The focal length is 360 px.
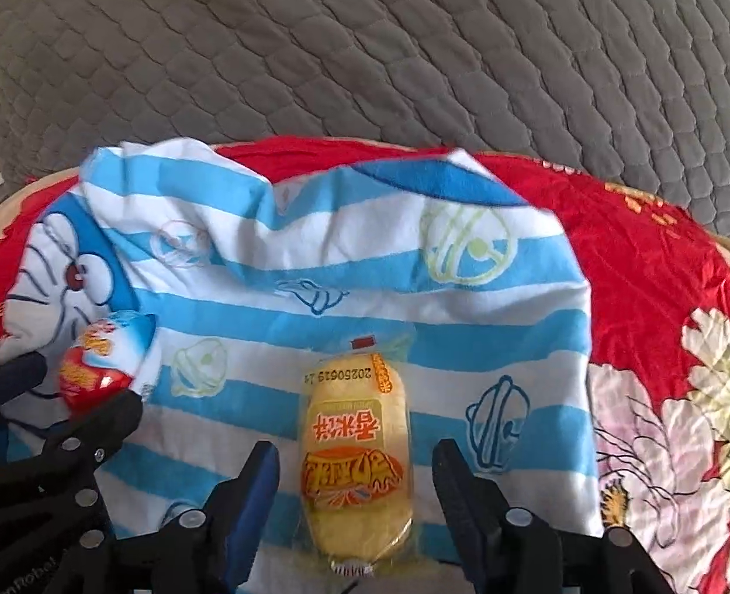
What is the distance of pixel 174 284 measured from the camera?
0.191 m

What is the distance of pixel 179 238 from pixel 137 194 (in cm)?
3.6

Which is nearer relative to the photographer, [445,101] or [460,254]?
[460,254]

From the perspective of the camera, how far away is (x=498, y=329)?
0.485 feet

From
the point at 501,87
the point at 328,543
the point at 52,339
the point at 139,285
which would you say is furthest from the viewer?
the point at 501,87

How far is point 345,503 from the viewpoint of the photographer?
10.1 cm

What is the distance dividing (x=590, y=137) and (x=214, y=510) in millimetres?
465

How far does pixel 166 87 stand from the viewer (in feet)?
1.112

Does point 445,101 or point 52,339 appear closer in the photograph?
point 52,339

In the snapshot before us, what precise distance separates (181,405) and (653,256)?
32.3 cm

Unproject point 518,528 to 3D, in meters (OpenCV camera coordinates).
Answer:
(0.036, 0.051, 0.063)

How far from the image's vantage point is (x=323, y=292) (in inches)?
7.17

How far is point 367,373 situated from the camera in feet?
0.431

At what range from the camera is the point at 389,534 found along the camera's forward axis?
9.5 centimetres

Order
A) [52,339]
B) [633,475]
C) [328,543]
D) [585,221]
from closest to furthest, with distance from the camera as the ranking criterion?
1. [328,543]
2. [633,475]
3. [52,339]
4. [585,221]

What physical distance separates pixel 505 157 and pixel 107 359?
1.051 ft

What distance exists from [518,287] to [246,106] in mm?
371

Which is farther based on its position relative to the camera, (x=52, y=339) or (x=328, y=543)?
(x=52, y=339)

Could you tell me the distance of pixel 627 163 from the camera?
334 millimetres

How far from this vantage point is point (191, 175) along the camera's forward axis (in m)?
0.162

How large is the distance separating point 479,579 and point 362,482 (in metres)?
0.054

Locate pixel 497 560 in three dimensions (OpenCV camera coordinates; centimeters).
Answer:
(3.0, 5.6, 5.9)

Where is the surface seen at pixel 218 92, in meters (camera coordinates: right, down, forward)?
(-0.167, -0.248, 0.350)
